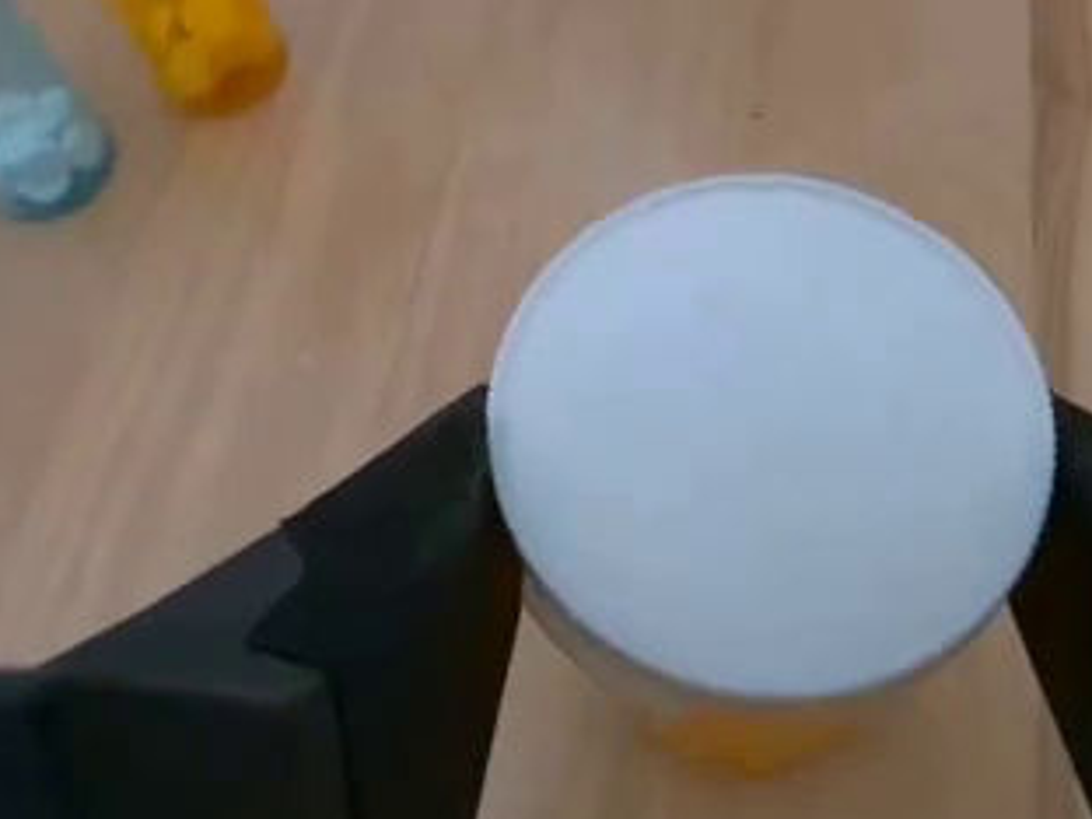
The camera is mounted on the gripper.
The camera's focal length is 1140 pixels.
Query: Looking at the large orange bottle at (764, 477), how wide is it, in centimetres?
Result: 4.4 cm
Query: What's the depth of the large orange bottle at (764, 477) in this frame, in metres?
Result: 0.086 m
